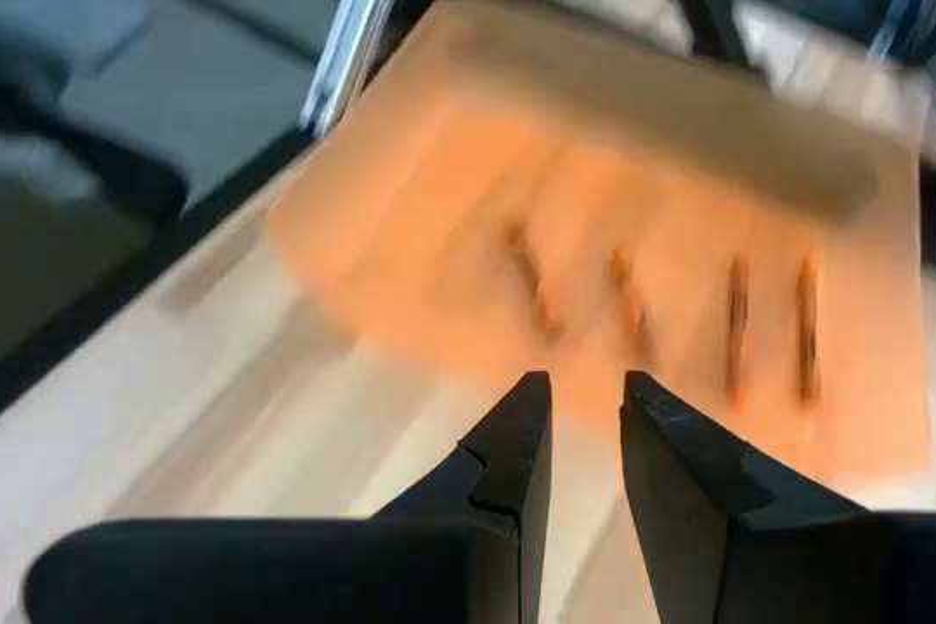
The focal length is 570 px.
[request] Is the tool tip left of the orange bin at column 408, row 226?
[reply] No
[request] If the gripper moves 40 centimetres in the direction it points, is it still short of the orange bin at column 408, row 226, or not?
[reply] No
